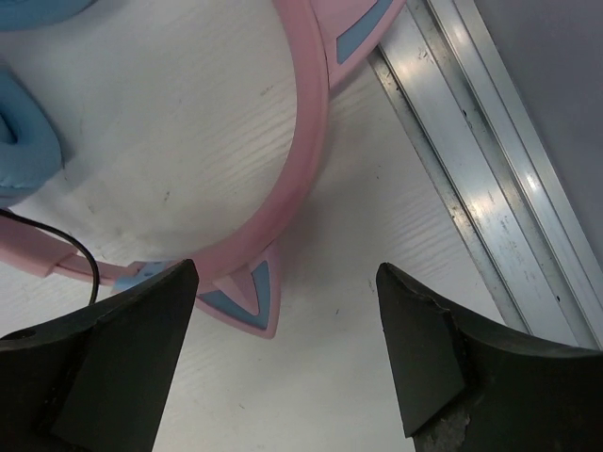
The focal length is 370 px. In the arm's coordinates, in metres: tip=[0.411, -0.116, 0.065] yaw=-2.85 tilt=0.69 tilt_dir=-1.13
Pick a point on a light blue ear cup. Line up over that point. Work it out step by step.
Light blue ear cup: pixel (30, 150)
Where the gripper would land: (301, 242)
Error right in the picture ≈ -0.122 m
Error up in the picture ≈ 0.047 m
Picture right, in the arm's axes = (cos(yaw), sin(yaw)) = (cos(-2.85), sin(-2.85)) = (-0.958, -0.287)
Picture up, in the arm's axes = (-sin(yaw), cos(yaw)) = (0.287, -0.958)
Move = error right · picture right + error up · picture up = -0.122 · (-0.958, -0.287) + 0.047 · (0.287, -0.958) = (0.130, -0.010) m
Target = tip + move = (0.411, -0.116) + (0.130, -0.010) = (0.541, -0.126) m
Distance to move = √(0.130² + (-0.010)²) = 0.130 m
Already lined up (within 0.02 m)? 0.130 ≥ 0.02, so no
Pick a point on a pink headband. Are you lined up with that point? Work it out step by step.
Pink headband: pixel (332, 33)
Where the gripper would land: (301, 242)
Error right in the picture ≈ 0.015 m
Error up in the picture ≈ 0.095 m
Picture right, in the arm's axes = (cos(yaw), sin(yaw)) = (cos(-2.85), sin(-2.85)) = (-0.958, -0.287)
Picture up, in the arm's axes = (-sin(yaw), cos(yaw)) = (0.287, -0.958)
Move = error right · picture right + error up · picture up = 0.015 · (-0.958, -0.287) + 0.095 · (0.287, -0.958) = (0.013, -0.095) m
Target = tip + move = (0.411, -0.116) + (0.013, -0.095) = (0.424, -0.211) m
Distance to move = √(0.013² + (-0.095)²) = 0.096 m
Lined up (within 0.02 m)? 0.096 ≥ 0.02, so no
